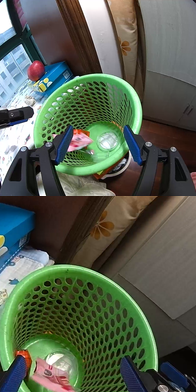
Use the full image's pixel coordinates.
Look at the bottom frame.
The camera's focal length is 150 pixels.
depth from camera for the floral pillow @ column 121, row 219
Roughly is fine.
54 cm.
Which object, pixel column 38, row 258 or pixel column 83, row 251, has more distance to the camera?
Pixel column 83, row 251.
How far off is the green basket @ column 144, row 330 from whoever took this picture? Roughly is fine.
29 cm.
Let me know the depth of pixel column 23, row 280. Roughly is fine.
20 cm.
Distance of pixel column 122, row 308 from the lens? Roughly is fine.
32 cm.
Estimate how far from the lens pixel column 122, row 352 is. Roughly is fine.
32 cm.
